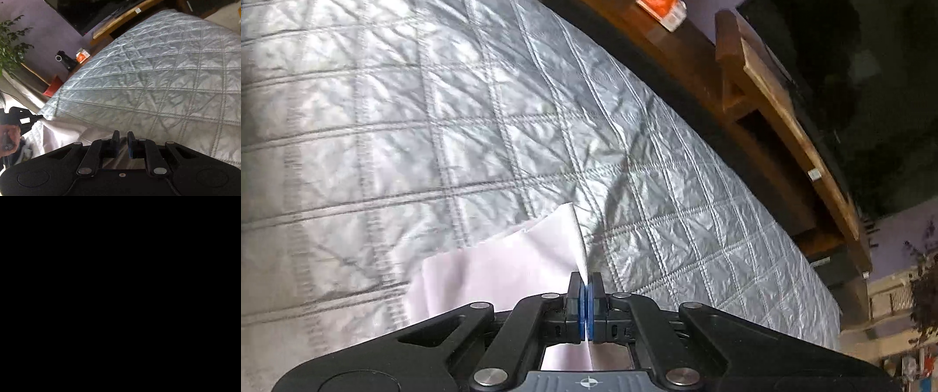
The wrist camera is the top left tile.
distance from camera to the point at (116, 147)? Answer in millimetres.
The point at (116, 147) sits 94 mm from the camera.

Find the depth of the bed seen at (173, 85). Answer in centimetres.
From where the picture was taken, the bed seen at (173, 85) is about 16.7 cm away.

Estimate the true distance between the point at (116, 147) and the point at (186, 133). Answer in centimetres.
From the point at (116, 147) to the point at (186, 133) it is 8.8 cm.

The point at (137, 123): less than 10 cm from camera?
no

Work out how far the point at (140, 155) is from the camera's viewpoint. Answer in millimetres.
The point at (140, 155) sits 90 mm from the camera.

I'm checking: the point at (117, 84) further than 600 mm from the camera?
no

